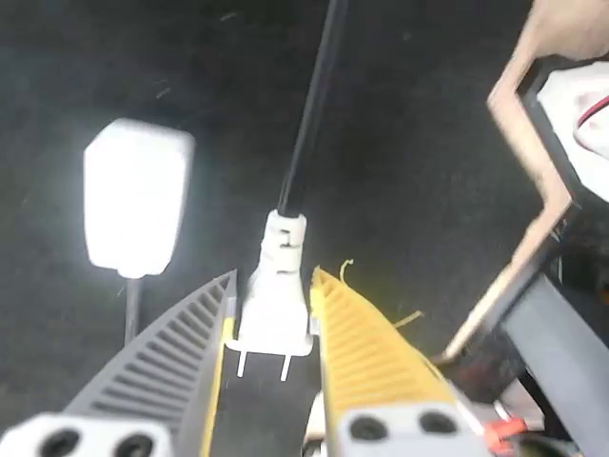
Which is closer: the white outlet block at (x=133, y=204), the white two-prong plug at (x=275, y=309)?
white two-prong plug
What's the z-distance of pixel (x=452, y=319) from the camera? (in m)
0.215
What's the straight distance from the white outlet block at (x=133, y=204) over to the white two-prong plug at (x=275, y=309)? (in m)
0.067
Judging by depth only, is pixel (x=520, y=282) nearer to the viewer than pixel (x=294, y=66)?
No.
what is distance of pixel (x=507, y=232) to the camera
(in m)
0.193
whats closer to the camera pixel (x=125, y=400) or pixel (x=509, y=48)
pixel (x=125, y=400)
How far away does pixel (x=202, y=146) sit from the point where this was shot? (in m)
0.171
